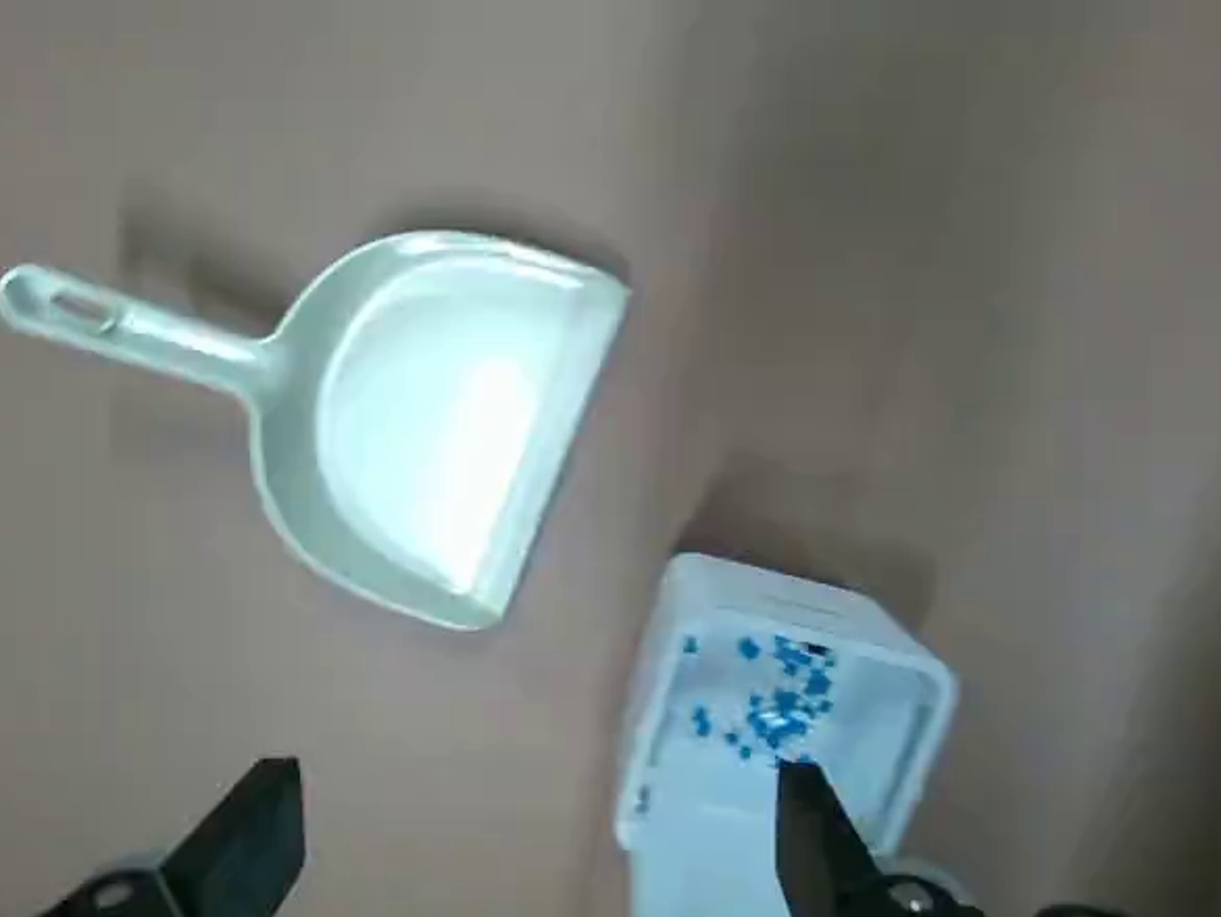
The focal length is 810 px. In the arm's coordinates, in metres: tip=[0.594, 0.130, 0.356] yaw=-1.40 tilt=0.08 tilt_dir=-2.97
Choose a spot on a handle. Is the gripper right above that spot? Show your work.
Handle: at (48, 303)
Spot straight below the gripper: (583, 475)
Offset right in the picture ≈ -0.272 m
Offset up in the picture ≈ 0.106 m
Picture right, in the arm's axes = (cos(yaw), sin(yaw)) = (cos(-1.40), sin(-1.40)) = (0.170, -0.985)
Picture up, in the arm's axes = (-sin(yaw), cos(yaw)) = (0.985, 0.170)
Move = offset right * picture right + offset up * picture up = -0.272 * (0.170, -0.985) + 0.106 * (0.985, 0.170) = (0.058, 0.286) m
New position = tip + move = (0.594, 0.130) + (0.058, 0.286) = (0.652, 0.416) m
Length of the move = sqrt(0.058^2 + 0.286^2) = 0.292 m
Lined up (within 0.02 m)? 0.292 >= 0.02, so no
